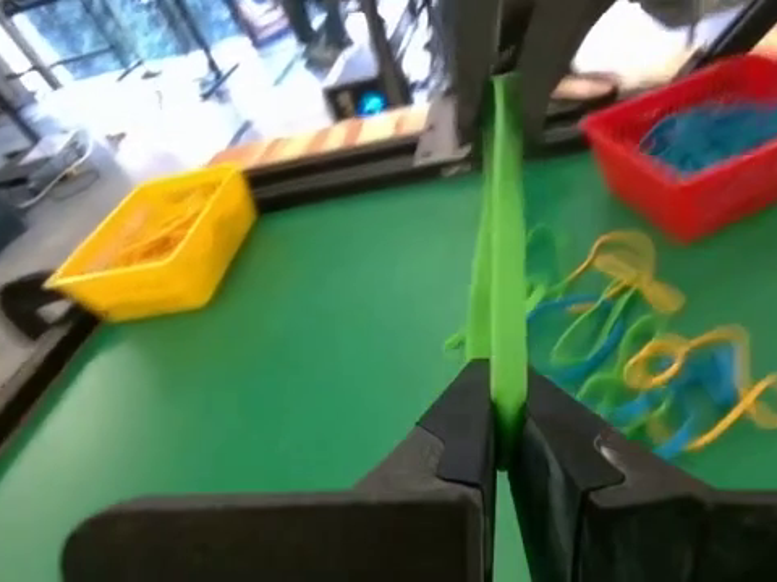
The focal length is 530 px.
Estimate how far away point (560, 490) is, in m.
0.066
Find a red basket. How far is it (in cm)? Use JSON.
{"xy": [692, 204], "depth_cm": 30.7}
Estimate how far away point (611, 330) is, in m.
0.293
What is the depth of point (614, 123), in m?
0.380
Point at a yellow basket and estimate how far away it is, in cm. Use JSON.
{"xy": [144, 269], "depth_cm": 37.5}
